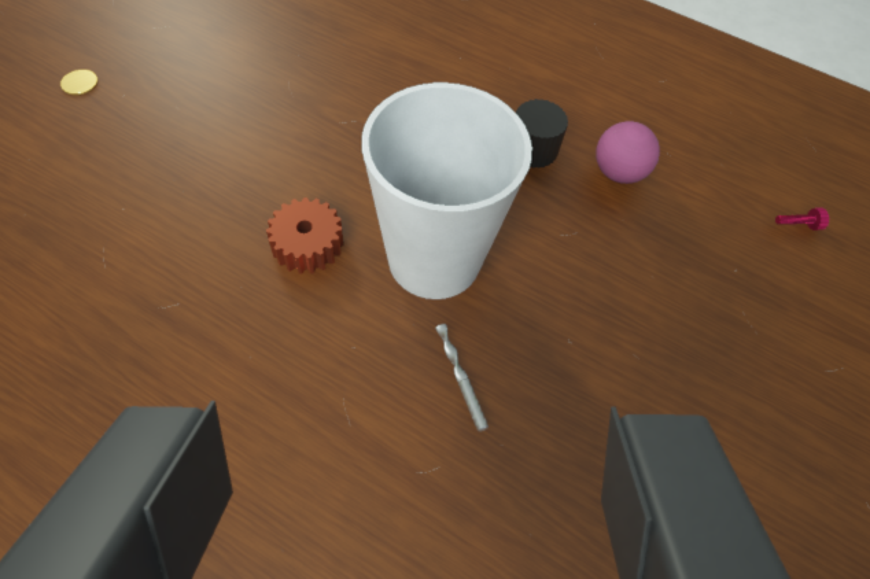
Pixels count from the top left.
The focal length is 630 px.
the coin near column 78, row 83 left/right of gripper ... left
the cap near column 544, row 129 horizontal side vs hand ... right
the drill bit near column 463, row 382 distance to camera ... 33 centimeters
end effector lateral offset to pixel column 32, row 382 ... left 21 centimeters
side offset from the gripper to the ball near column 627, row 152 ... right 10 centimeters
the gear near column 305, row 235 lateral side vs the fingertips ... left
